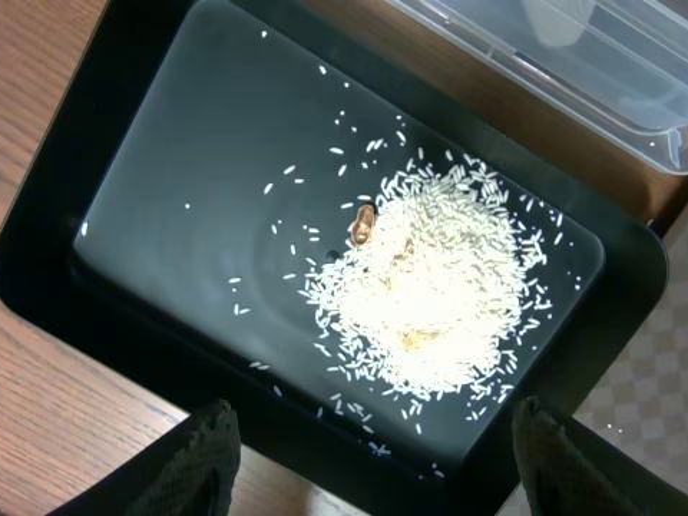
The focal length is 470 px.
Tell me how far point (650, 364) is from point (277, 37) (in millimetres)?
261

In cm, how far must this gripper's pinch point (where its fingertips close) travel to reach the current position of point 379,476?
18.3

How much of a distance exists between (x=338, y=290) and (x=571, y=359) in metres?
0.126

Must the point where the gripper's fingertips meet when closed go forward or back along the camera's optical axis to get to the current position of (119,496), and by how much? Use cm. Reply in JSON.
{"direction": "back", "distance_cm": 3.6}

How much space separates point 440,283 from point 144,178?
16.5 centimetres

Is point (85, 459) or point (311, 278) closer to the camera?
point (311, 278)

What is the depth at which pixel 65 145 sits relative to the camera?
0.220 m

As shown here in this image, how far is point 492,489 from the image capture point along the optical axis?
237mm

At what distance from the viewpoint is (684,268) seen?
23.3 centimetres

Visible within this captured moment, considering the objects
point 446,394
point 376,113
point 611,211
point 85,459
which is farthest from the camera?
point 85,459

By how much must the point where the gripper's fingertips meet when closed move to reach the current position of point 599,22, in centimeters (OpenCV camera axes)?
(8.6, -11.7, 6.3)

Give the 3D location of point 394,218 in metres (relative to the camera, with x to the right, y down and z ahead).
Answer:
(0.027, -0.020, 0.240)

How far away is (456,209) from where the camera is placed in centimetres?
23.7

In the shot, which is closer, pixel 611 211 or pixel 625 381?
pixel 611 211

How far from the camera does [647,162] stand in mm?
227

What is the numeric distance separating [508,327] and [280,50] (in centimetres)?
18.5

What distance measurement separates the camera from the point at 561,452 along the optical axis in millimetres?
72

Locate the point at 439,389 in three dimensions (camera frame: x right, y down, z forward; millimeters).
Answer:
(53, 73, 255)

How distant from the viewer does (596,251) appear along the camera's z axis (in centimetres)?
23.6

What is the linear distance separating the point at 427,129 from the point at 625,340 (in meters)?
0.138

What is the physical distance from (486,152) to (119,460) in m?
0.272

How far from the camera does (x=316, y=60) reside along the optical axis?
232 millimetres

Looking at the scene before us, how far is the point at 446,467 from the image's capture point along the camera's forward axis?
26.4cm

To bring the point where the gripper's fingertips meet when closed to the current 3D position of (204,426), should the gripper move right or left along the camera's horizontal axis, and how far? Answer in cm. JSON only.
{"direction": "left", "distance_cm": 2.9}

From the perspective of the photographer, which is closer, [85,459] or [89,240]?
[89,240]

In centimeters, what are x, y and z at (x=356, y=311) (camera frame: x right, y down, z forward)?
(0.7, 2.9, 25.1)

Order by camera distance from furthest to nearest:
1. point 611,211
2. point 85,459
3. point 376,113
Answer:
point 85,459 → point 376,113 → point 611,211
